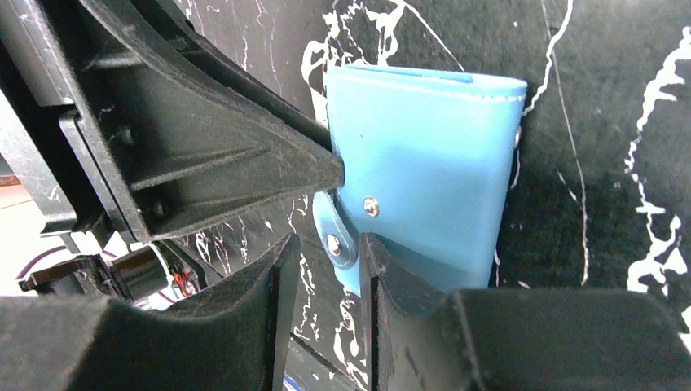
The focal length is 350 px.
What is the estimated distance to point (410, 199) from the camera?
127mm

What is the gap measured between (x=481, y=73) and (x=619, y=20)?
0.036 m

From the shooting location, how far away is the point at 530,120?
10.7 centimetres

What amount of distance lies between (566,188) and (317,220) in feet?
0.331

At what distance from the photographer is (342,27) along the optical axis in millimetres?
143

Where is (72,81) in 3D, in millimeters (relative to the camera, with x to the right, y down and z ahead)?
(-78, -33, 99)

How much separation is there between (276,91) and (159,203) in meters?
0.087

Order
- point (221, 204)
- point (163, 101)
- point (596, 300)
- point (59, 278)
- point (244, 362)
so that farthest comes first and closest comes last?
point (59, 278)
point (221, 204)
point (163, 101)
point (244, 362)
point (596, 300)

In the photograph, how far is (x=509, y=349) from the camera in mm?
30

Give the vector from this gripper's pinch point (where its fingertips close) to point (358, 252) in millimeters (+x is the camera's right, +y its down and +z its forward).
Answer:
(13, 6, 6)

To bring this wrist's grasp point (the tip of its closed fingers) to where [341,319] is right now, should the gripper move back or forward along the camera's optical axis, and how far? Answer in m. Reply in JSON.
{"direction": "forward", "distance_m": 0.076}

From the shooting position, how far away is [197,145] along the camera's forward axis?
0.127 metres

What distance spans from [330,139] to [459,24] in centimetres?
6.9

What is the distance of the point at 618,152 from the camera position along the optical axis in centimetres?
9.5

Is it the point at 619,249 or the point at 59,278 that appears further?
the point at 59,278

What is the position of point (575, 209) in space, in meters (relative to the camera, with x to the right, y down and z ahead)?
(0.070, 0.003, 0.107)

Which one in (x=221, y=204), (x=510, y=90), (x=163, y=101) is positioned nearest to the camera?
(x=510, y=90)

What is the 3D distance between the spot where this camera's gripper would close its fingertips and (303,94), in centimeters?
7.5

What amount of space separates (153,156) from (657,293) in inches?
6.55

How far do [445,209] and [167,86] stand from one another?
10.0cm

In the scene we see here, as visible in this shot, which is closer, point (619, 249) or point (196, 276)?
point (619, 249)

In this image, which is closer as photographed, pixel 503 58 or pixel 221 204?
pixel 503 58

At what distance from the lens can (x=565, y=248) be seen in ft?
0.372

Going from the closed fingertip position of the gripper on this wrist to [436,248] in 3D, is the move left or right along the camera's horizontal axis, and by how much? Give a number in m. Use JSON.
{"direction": "right", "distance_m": 0.040}

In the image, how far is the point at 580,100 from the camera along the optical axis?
9.6 centimetres

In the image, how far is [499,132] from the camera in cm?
9.9

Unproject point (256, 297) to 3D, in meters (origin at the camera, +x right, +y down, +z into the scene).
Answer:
(-0.021, 0.023, 0.081)
